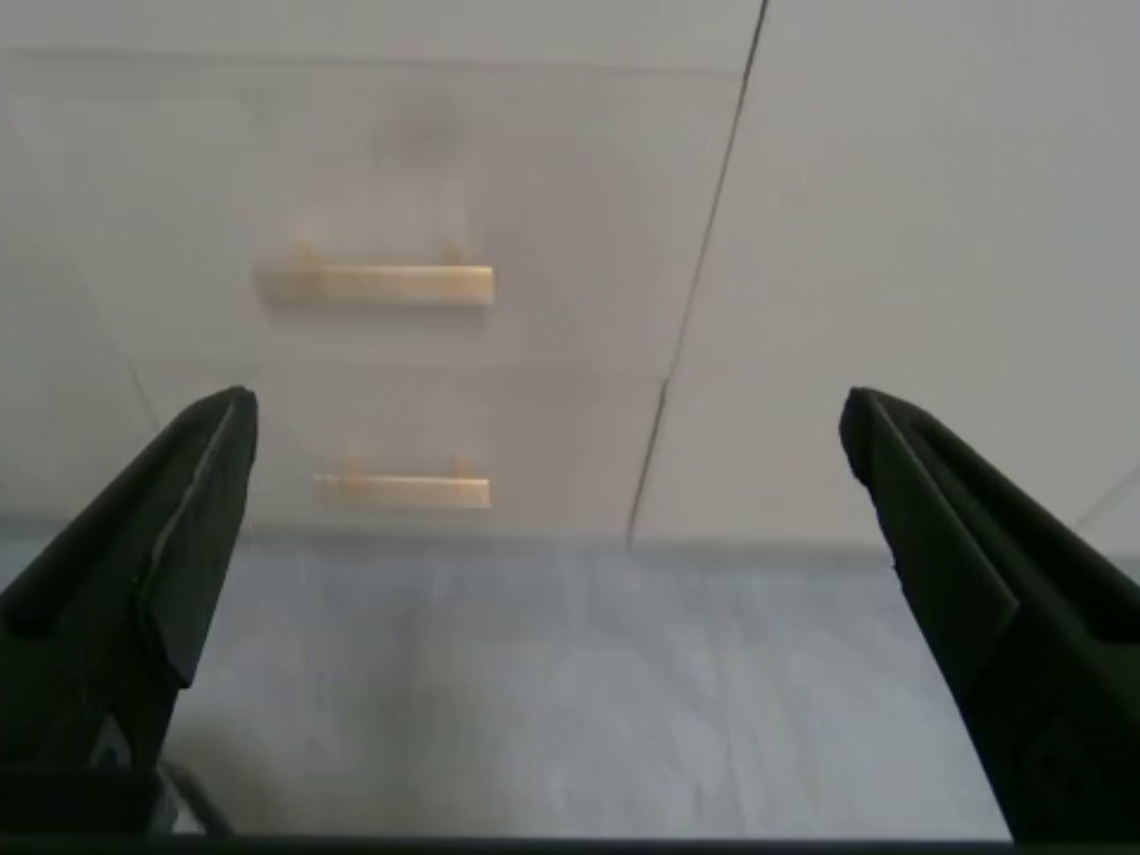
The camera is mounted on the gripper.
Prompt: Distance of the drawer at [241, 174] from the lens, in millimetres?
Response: Somewhere near 456 millimetres.

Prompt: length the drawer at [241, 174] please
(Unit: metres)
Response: About 0.399 metres.

